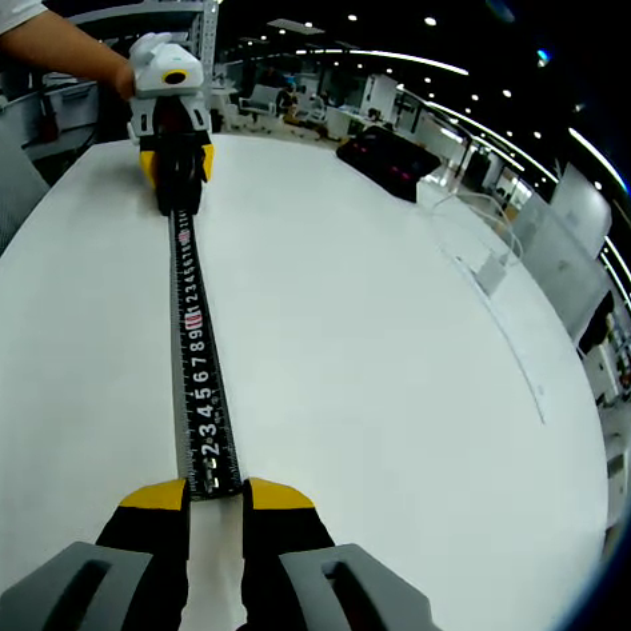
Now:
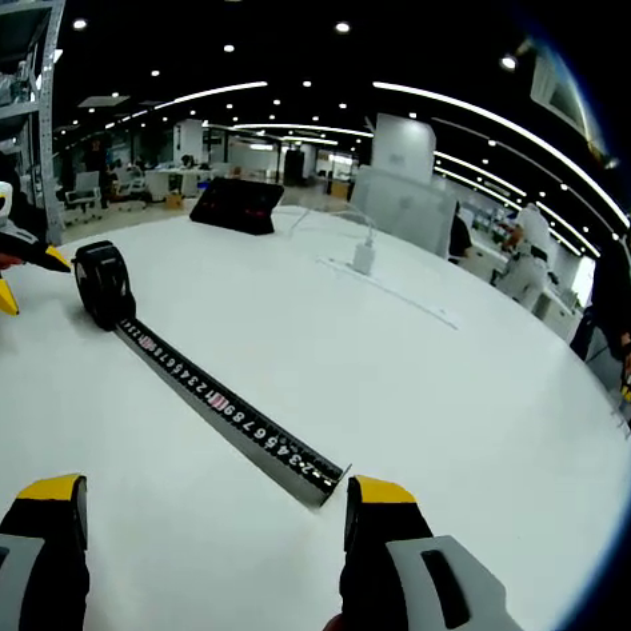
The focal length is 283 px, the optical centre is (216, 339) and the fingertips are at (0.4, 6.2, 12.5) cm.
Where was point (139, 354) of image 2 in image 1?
[171, 245]
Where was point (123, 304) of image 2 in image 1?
[187, 191]
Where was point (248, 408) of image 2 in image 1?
[211, 343]
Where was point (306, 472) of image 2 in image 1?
[205, 453]
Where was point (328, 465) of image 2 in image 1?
[232, 464]
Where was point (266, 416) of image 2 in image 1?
[219, 363]
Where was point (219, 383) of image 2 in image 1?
[208, 304]
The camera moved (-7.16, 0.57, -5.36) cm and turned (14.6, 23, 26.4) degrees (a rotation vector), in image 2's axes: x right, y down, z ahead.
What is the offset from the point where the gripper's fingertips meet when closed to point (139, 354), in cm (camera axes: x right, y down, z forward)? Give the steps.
Match in image 1: (171, 245)
Lens distortion: small
With the camera's turn undone = (171, 245) rotated by (-14.6, -23, -26.4) degrees = (20, 371)
Parallax in x = 20 − 139 = -119 px
Pixels from centre = 20 − 216 = -196 px
Depth = (focal length × move right − pixels from centre × move ahead) / parallax = (283 × (-7.16) − (-196) × (-5.36)) / (-119) = (-2026.28 − 1050.56) / (-119) = -3076.84 / (-119) = 25.9 cm
Right of the camera ≈ -7.2 cm
Down from the camera ≈ 1.4 cm
From the fingertips = (right, down, depth) − fingertips = (-7.2, 1.4, 25.9) − (0.4, 6.2, 12.5) = (-7.6, -4.8, 13.4) cm
If I closed now, would that point be between the fingertips? no
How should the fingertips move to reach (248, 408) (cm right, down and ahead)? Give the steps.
Match in image 1: (211, 343)
Lens distortion: small
With the camera's turn undone = (211, 343) rotated by (-14.6, -23, -26.4) degrees = (112, 450)
Parallax in x = 112 − 248 = -136 px
Pixels from centre = 112 − 216 = -104 px
Depth = (focal length × move right − pixels from centre × move ahead) / parallax = (283 × (-7.16) − (-104) × (-5.36)) / (-136) = (-2026.28 − 557.44) / (-136) = -2583.72 / (-136) = 19.0 cm
Right of the camera ≈ 2.2 cm
Down from the camera ≈ 4.8 cm
From the fingertips = (right, down, depth) − fingertips = (2.2, 4.8, 19.0) − (0.4, 6.2, 12.5) = (1.8, -1.4, 6.5) cm
If I closed now, would that point be between the fingertips? no
